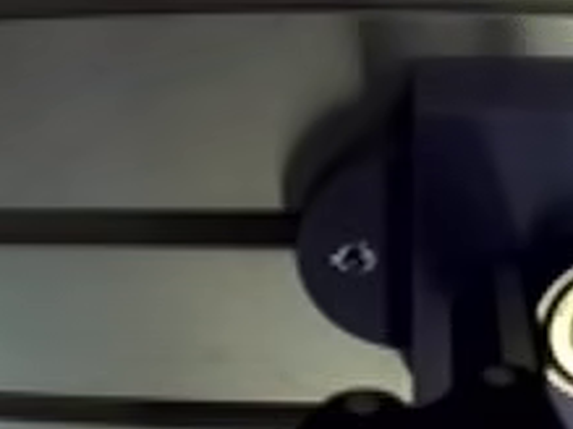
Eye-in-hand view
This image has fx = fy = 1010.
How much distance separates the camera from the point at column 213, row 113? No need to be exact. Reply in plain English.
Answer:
The distance between the lens and the point at column 213, row 113 is 19cm.
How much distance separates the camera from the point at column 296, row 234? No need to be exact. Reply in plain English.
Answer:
The distance between the lens and the point at column 296, row 234 is 19cm.
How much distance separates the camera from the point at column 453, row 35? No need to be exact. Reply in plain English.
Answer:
The distance between the lens and the point at column 453, row 35 is 18cm.
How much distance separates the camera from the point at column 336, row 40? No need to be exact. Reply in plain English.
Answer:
The distance between the lens and the point at column 336, row 40 is 18cm.
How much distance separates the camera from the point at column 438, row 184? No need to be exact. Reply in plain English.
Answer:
The distance between the lens and the point at column 438, row 184 is 17cm.
